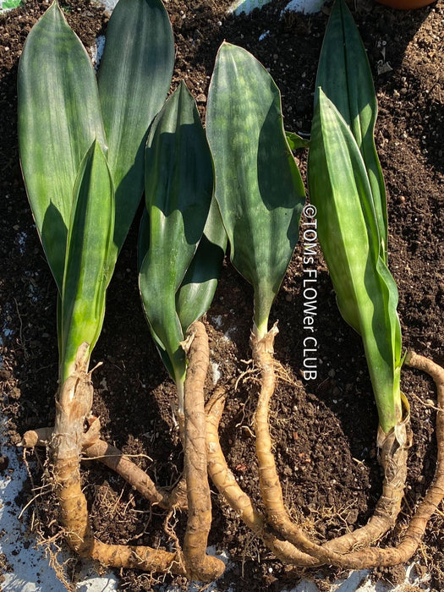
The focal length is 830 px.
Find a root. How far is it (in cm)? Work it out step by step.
Location: (196, 463)
Endpoints: (196, 321), (199, 580)
Span in pixels = √((199 - 196)² + (580 - 321)²) = 259 px
Physical span ≈ 20.4 cm
Distance = focal length × physical span / span in pixels = 830 × 20.4 / 259 = 65.4 cm
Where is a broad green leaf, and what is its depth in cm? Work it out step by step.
Location: (356, 252)
Endpoints: (320, 90), (394, 424)
Span in pixels = √((394 - 320)² + (424 - 90)²) = 342 px
Physical span ≈ 28.9 cm
Distance = focal length × physical span / span in pixels = 830 × 28.9 / 342 = 70.1 cm
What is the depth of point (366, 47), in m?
0.782
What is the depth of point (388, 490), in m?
0.708
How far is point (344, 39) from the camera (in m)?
0.762
